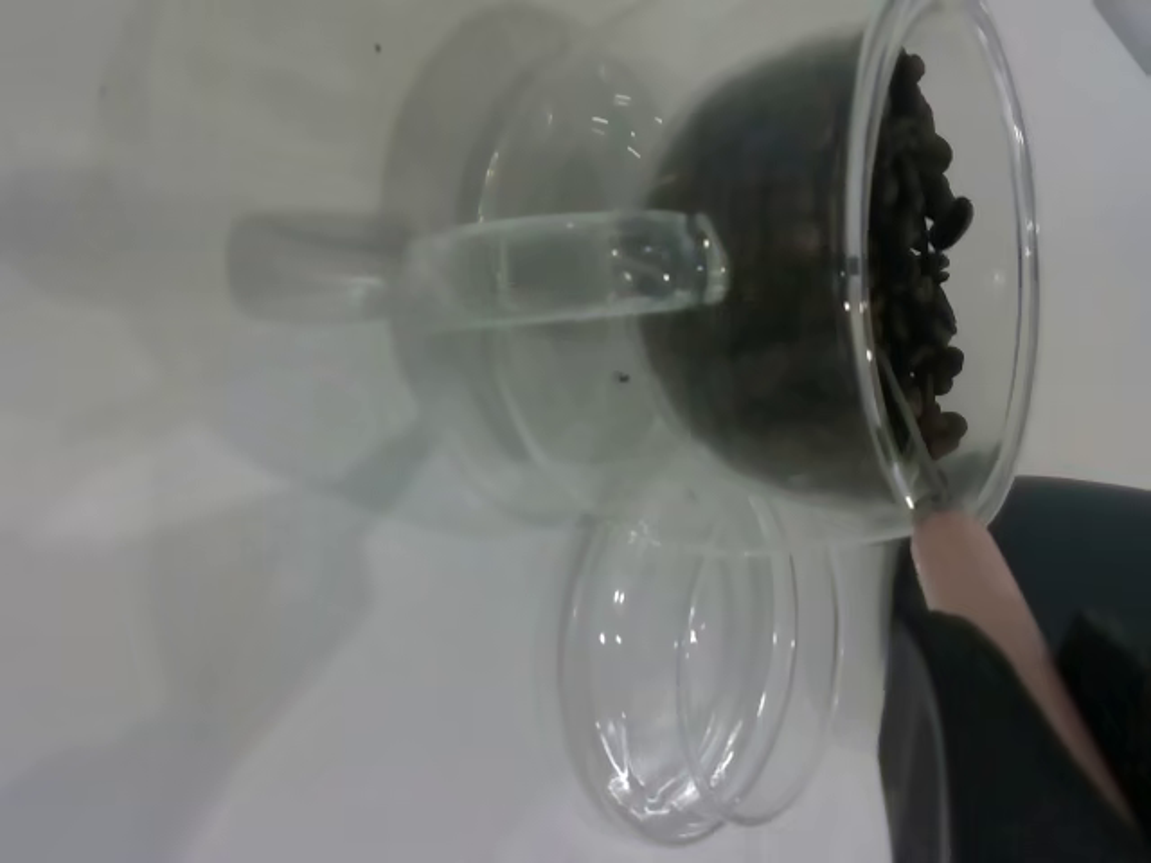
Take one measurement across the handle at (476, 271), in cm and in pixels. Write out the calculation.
True span ≈ 7.3 cm
Opposite edges: (229, 273), (727, 270)
Span in the image = √((727 - 229)² + (273 - 270)²) = 498 px
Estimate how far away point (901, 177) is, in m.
0.186
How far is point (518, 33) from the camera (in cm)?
21.4
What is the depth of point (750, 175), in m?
0.163
